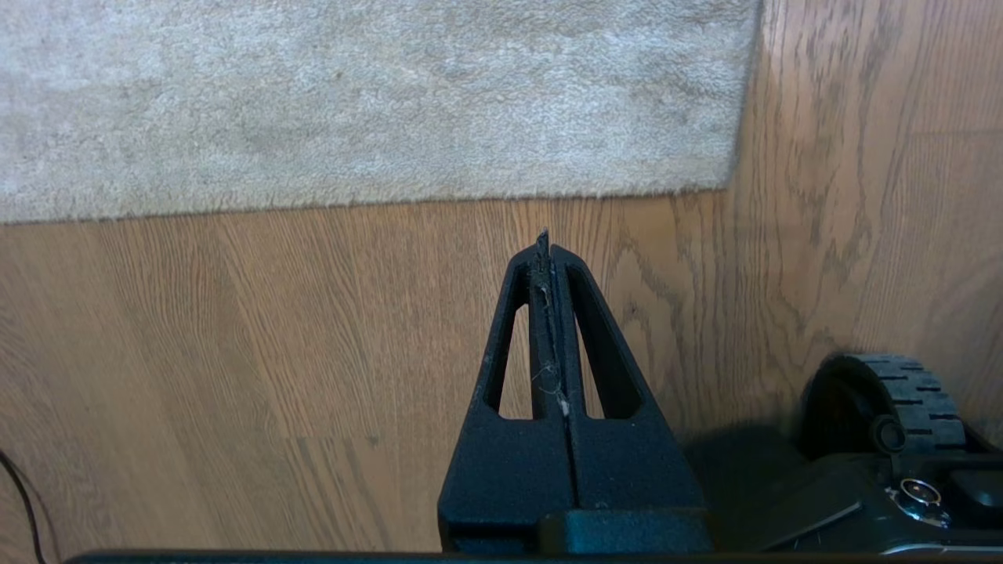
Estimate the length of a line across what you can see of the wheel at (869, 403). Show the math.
Physical size ≈ 15.1 cm
Endpoints: (802, 407), (952, 400)
Size in pixels = √((952 - 802)² + (407 - 400)²) = 150 px
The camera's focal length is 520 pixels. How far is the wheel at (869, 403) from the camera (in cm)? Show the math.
Depth = focal length · physical size / size in pixels = 520 · 15.1 / 150 = 52.3 cm
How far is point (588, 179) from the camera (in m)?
0.470
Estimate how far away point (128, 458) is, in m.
0.622
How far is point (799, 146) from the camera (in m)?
0.456
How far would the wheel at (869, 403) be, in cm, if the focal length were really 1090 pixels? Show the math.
Depth = focal length · physical size / size in pixels = 1090 · 15.1 / 150 = 109.7 cm
